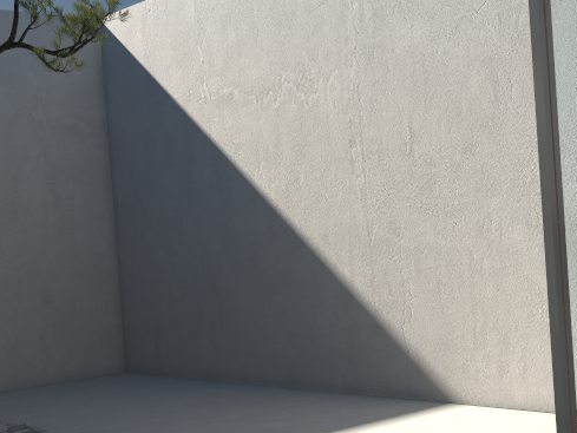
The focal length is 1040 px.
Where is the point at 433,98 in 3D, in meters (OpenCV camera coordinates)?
(0.78, -0.63, 5.63)

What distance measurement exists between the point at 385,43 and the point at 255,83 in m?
1.17

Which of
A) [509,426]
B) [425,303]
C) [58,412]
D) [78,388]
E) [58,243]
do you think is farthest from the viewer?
[58,243]

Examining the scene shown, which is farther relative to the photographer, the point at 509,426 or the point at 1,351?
the point at 1,351

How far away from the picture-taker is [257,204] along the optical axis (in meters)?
6.81

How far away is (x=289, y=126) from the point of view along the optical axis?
6535mm

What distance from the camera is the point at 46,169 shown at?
7811mm

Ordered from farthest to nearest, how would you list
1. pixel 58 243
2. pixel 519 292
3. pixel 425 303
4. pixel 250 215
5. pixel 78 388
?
pixel 58 243 → pixel 78 388 → pixel 250 215 → pixel 425 303 → pixel 519 292

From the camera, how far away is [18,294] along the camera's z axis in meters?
7.60

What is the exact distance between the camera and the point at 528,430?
4.75 metres

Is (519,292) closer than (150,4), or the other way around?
(519,292)

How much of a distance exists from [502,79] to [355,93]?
1.05 m

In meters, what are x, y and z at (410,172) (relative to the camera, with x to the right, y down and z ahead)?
(0.67, -0.24, 5.78)

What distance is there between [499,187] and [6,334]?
3936mm

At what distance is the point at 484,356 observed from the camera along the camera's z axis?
17.8 ft

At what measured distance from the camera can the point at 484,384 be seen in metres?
5.44

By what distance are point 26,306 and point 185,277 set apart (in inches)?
47.8

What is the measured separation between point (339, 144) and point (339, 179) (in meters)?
0.21

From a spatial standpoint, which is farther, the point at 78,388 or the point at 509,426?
the point at 78,388

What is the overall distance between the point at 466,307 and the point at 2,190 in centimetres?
371

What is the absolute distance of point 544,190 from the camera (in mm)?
2029

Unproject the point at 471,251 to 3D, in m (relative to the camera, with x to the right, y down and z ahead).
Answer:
(0.96, 0.19, 5.47)

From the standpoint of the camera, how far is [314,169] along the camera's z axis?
638cm
